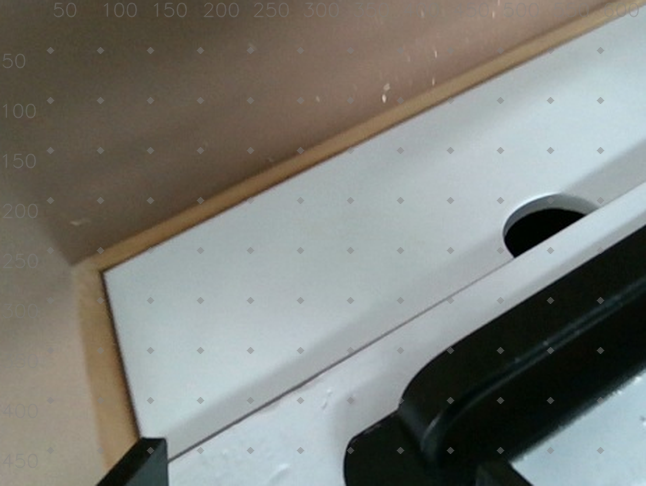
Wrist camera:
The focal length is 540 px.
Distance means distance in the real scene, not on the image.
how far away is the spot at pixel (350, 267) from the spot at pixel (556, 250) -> ~7.9 centimetres
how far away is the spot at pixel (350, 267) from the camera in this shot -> ~21.9 centimetres
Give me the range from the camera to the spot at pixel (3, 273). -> ~23.5 centimetres
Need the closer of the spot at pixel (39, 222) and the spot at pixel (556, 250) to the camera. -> the spot at pixel (556, 250)
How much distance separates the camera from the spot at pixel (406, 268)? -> ~21.2 centimetres
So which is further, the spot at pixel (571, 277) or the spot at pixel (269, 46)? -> the spot at pixel (269, 46)
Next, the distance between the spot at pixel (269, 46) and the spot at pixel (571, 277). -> ~14.9 centimetres
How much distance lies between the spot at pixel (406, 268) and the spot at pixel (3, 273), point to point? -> ~16.8 centimetres
